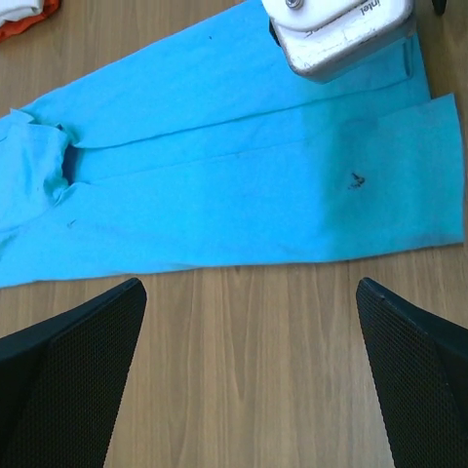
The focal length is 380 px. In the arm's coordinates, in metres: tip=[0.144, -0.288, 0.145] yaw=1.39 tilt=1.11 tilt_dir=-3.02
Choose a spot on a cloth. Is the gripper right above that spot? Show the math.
Cloth: at (191, 155)
Spot straight below the gripper: (354, 291)
Error right in the image: about -0.142 m
Error up in the image: about 0.121 m
Image right, in the arm's axes = (cos(yaw), sin(yaw)) = (cos(1.39), sin(1.39)) = (0.180, 0.984)
Image up, in the arm's axes = (-sin(yaw), cos(yaw)) = (-0.984, 0.180)
Move = error right * image right + error up * image up = -0.142 * (0.180, 0.984) + 0.121 * (-0.984, 0.180) = (-0.145, -0.118) m
New position = tip + move = (0.144, -0.288) + (-0.145, -0.118) = (-0.001, -0.406) m
Length of the move = sqrt((-0.145)^2 + (-0.118)^2) = 0.187 m
Lined up (within 0.02 m)? 0.187 >= 0.02, so no
